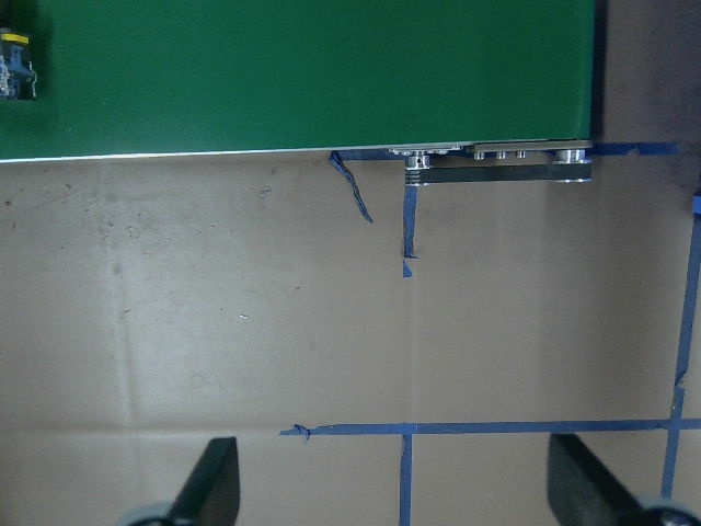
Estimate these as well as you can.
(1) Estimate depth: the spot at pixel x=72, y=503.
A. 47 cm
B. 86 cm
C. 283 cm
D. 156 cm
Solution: A
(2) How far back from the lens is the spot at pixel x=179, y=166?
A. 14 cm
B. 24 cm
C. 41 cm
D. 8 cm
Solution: C
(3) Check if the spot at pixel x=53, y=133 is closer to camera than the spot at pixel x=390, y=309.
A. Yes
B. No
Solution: A
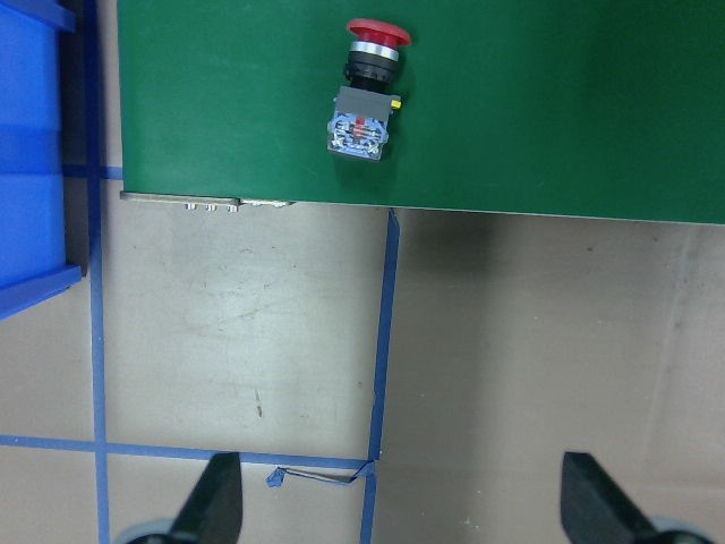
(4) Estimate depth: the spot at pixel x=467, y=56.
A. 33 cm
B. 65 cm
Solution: A
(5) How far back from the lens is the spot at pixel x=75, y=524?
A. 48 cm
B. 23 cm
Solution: A
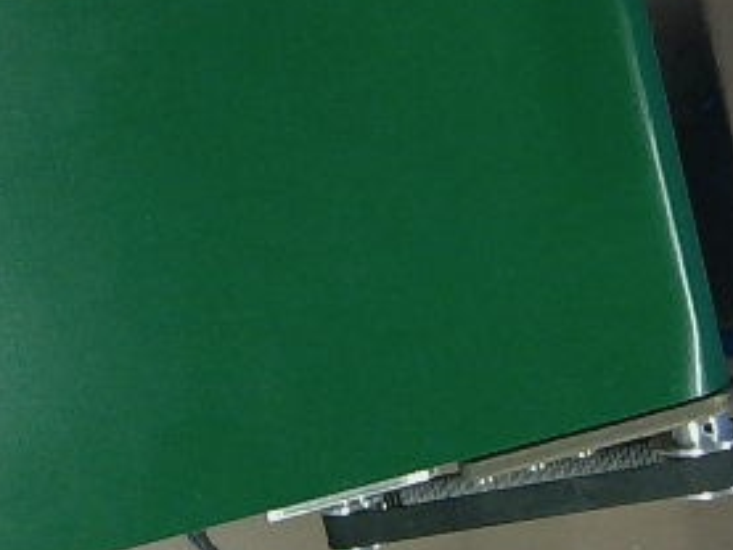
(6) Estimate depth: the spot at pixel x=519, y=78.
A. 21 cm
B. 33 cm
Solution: B
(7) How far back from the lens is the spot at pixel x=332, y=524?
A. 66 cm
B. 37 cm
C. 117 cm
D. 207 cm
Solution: B
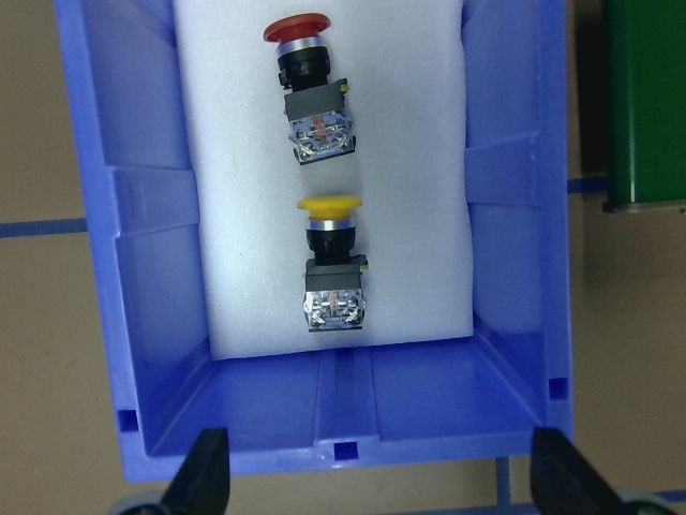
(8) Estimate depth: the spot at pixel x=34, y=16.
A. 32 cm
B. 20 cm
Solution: A
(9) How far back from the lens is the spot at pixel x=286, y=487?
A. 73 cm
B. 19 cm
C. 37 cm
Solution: C
